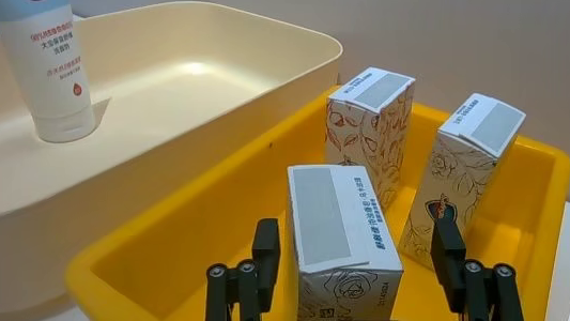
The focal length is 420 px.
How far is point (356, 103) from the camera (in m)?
0.24
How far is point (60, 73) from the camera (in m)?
0.34
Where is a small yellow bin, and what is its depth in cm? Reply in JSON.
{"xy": [138, 283], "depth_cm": 20.2}
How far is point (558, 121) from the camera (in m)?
0.33
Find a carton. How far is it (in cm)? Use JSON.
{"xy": [349, 270], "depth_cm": 13.9}
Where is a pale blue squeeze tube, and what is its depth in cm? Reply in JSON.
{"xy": [28, 5], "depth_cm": 31.0}
